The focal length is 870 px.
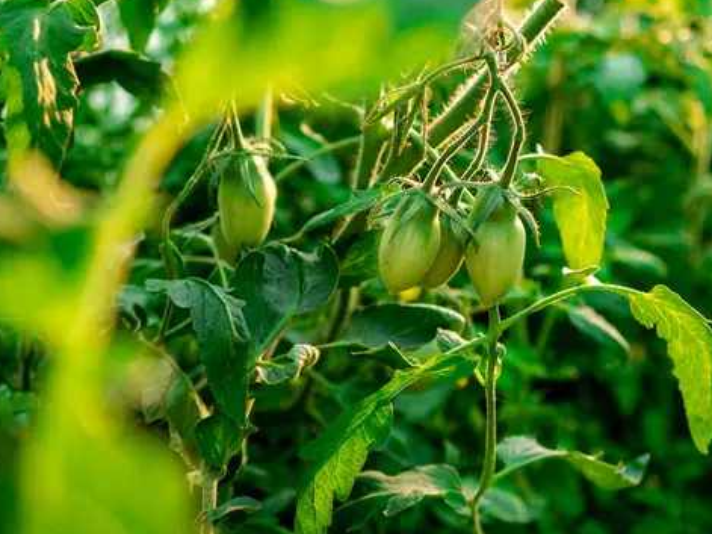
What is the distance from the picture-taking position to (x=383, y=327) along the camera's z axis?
0.68m

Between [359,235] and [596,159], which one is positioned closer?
[359,235]

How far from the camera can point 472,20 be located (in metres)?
0.66

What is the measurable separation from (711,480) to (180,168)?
3.59ft

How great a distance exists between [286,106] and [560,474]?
663 millimetres

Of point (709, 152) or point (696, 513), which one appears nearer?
point (696, 513)

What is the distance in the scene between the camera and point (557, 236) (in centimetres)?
132

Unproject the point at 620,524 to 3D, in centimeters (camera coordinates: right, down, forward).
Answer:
(42, 41, 141)

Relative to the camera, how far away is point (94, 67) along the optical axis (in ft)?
2.27

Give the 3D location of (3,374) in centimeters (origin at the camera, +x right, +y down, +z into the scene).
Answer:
(-32, 10, 77)

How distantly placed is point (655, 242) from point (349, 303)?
2.91 ft

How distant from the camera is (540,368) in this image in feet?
3.12

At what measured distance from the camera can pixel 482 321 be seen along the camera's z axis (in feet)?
4.35

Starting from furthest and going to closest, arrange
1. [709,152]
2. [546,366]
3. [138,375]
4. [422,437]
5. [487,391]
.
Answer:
[709,152]
[546,366]
[422,437]
[487,391]
[138,375]

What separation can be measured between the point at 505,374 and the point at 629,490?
0.55m

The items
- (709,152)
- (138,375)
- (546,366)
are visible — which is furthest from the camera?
(709,152)

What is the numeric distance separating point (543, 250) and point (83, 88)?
27.4 inches

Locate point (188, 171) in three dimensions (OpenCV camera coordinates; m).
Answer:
(-0.22, -0.12, 1.13)

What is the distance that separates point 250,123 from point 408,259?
55 cm

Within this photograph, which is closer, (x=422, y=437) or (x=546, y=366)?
(x=422, y=437)

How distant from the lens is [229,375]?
1.77ft

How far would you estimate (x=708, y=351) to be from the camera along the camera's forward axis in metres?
0.61

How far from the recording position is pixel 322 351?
0.79m
